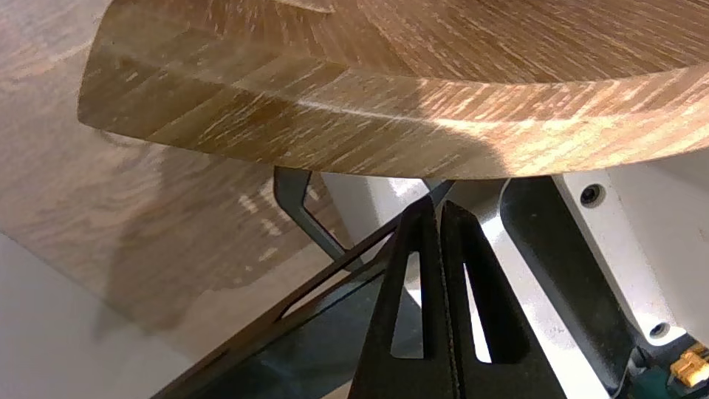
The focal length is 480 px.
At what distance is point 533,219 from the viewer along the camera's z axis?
20.9 cm

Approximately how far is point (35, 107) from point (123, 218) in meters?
0.183

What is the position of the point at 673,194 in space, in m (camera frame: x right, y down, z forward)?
(0.110, -0.002, 0.155)

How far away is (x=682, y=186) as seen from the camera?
0.147 m

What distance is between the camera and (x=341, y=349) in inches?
9.10

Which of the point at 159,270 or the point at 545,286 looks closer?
the point at 545,286

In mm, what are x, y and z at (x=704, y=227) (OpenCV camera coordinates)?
(116, 9, 147)

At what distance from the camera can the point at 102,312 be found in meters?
0.805

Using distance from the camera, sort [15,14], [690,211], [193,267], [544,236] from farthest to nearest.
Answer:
[193,267] > [15,14] > [544,236] > [690,211]

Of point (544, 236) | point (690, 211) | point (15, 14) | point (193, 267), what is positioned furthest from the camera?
point (193, 267)

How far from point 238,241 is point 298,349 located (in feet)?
1.921

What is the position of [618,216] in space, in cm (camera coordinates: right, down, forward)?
(11.6, 0.7, 20.1)

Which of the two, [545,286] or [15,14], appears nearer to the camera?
[545,286]

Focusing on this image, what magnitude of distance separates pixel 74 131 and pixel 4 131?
0.079 metres

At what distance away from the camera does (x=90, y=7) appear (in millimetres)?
592

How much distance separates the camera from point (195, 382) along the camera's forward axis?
0.247 meters

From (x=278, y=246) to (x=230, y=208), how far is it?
0.339ft

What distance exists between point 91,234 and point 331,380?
0.634 m

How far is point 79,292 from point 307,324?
70.1cm

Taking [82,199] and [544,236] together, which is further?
[82,199]

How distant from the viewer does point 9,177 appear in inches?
26.83

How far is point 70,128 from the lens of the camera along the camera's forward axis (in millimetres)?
658

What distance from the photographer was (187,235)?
0.774 metres
